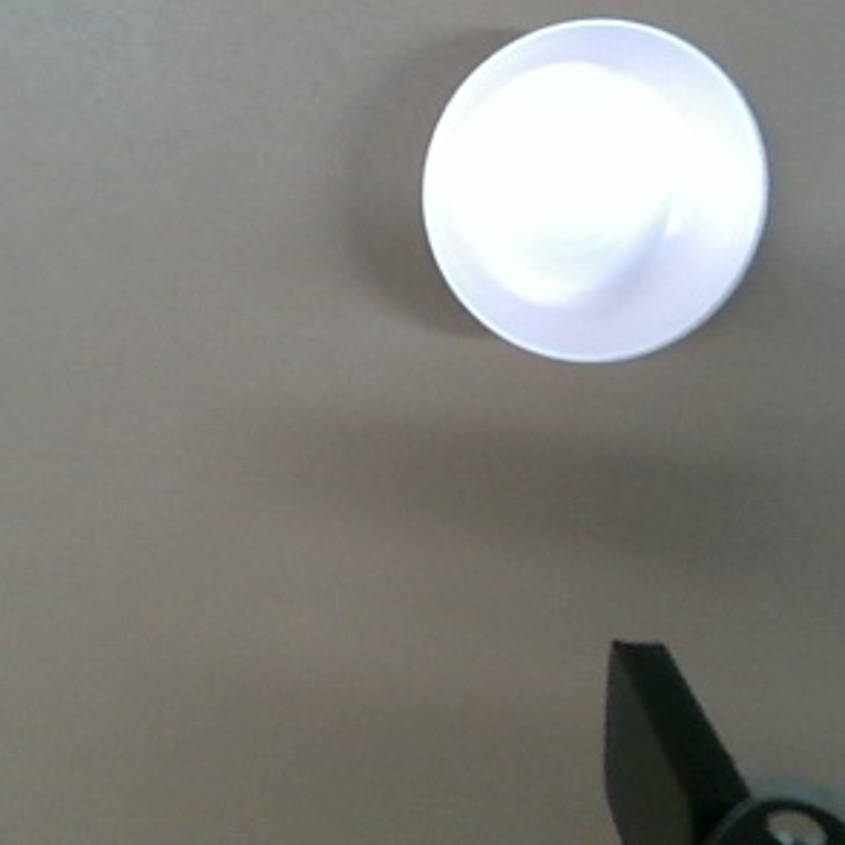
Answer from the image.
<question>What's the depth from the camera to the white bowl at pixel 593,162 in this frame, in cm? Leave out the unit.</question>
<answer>42.5</answer>
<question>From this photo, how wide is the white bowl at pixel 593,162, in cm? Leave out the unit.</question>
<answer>12.1</answer>
